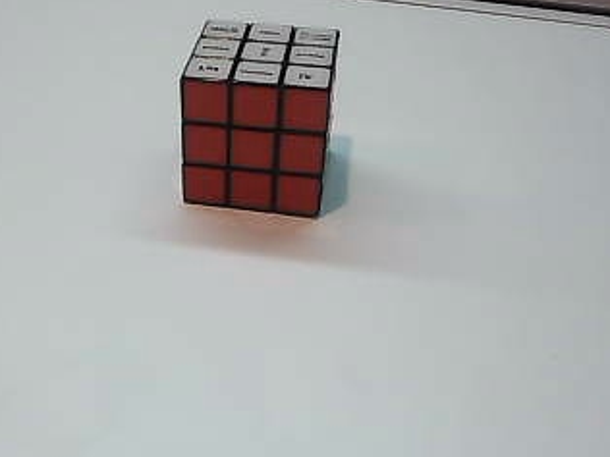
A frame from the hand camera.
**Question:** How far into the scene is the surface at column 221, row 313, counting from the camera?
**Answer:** roughly 12.5 inches

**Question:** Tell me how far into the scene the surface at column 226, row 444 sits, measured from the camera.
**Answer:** roughly 10.6 inches

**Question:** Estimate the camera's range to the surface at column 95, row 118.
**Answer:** roughly 16.6 inches

